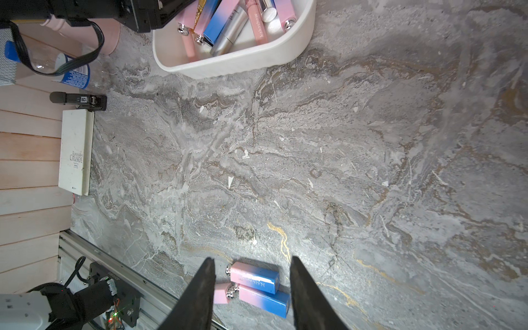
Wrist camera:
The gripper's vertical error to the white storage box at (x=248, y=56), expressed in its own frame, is 0.10 meters up.
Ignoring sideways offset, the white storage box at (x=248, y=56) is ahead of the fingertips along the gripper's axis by 0.19 meters.
